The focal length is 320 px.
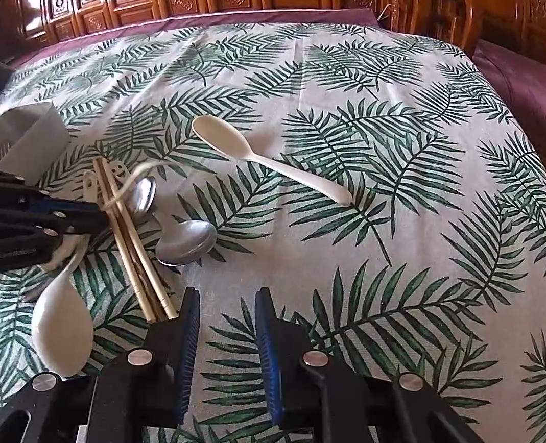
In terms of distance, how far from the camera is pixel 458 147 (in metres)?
0.270

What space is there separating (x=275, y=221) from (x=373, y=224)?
71 millimetres

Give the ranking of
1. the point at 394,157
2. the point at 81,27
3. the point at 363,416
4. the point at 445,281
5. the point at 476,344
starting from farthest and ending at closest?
the point at 81,27 > the point at 394,157 > the point at 445,281 > the point at 476,344 > the point at 363,416

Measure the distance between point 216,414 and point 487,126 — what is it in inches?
15.20

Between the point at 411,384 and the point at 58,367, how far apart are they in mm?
147

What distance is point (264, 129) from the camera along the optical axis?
29.0 centimetres

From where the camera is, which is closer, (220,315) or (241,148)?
(220,315)

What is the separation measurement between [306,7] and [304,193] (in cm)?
107.7

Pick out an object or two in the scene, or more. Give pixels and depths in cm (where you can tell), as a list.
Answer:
- tray (25, 132)
- leaf-print cloth (381, 284): 18.7 cm
- chopsticks (136, 243): 20.5 cm

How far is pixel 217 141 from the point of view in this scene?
0.260 meters

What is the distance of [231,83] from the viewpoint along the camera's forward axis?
357mm

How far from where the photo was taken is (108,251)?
0.208 meters

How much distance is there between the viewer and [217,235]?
21.6 centimetres

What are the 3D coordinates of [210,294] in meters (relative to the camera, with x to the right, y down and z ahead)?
(-0.038, 0.045, 0.187)

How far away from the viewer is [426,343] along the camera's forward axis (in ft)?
0.527

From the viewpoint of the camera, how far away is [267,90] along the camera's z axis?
34.0 centimetres

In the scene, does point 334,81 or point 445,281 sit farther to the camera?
point 334,81

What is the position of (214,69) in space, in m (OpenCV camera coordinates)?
(-0.074, -0.209, 0.389)
